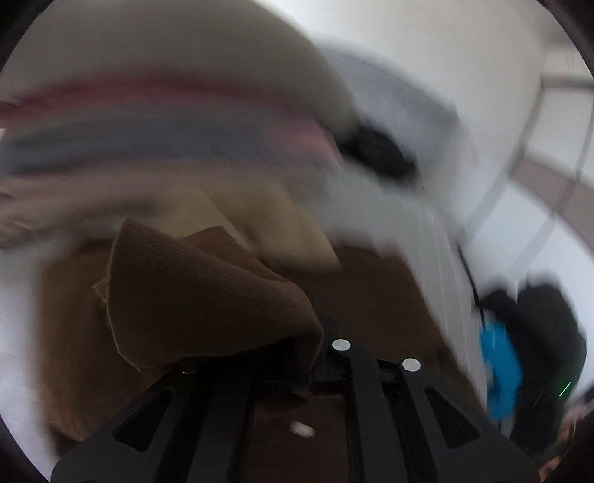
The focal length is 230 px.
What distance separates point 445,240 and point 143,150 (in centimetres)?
99.4

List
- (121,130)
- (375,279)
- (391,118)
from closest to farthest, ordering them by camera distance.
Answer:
(121,130), (375,279), (391,118)

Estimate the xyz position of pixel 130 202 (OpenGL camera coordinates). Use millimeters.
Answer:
(-271, 69, -305)

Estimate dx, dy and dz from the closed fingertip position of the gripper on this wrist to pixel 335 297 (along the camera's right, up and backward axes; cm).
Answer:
(6.5, -5.0, -22.3)

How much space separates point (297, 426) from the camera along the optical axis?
0.189 meters

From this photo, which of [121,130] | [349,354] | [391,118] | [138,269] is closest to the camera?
[138,269]

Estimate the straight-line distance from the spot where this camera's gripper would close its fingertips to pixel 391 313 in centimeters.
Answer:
29.0

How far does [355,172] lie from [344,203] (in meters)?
0.362

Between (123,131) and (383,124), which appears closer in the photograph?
(123,131)

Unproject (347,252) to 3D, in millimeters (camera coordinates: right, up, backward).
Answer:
(103, -15, -437)

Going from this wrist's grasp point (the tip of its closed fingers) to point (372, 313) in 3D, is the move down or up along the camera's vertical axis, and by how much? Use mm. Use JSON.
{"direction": "down", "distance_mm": 78}

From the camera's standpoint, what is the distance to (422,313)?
36.9 cm

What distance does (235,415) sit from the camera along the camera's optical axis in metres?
0.049

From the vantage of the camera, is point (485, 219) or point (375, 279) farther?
point (485, 219)

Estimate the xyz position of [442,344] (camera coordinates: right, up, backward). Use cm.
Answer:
(27.6, -18.7, -33.2)

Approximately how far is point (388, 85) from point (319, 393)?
6.138 ft

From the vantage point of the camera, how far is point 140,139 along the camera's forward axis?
298 mm

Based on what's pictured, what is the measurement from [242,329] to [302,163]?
560 millimetres

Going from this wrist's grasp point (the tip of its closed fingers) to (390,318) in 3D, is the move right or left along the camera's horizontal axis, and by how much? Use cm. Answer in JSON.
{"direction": "right", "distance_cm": 16.1}

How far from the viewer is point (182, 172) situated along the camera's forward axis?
1.207ft

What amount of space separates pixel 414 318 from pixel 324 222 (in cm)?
28.7

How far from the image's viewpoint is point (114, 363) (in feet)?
0.521

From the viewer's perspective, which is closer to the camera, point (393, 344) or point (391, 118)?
point (393, 344)

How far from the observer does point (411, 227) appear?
71.0 centimetres

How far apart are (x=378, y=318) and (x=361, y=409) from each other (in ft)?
1.067

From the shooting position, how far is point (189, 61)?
0.271m

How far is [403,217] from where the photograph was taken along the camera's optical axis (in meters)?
0.759
